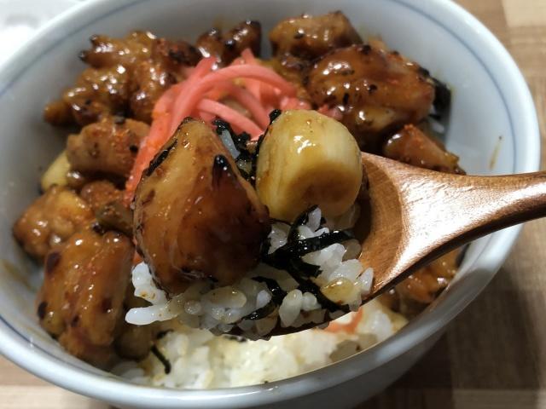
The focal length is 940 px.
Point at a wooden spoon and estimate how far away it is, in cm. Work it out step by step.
Pixel: (434, 215)
Opposite edges: (268, 335), (544, 176)
Span in pixels = sqrt((544 - 268)^2 + (335 - 176)^2) = 319 px
Real span ≈ 7.7 cm
Distance = focal length * real span / span in pixels = 940 * 7.7 / 319 = 22.7 cm
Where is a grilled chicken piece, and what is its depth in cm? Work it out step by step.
Pixel: (197, 212)
Opposite edges: (187, 118), (206, 277)
Span in pixels = sqrt((206 - 187)^2 + (277 - 118)^2) = 160 px
Real span ≈ 3.5 cm
Distance = focal length * real span / span in pixels = 940 * 3.5 / 160 = 20.6 cm
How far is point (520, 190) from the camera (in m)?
0.220
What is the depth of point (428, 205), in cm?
22.8
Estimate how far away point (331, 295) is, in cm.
21.2
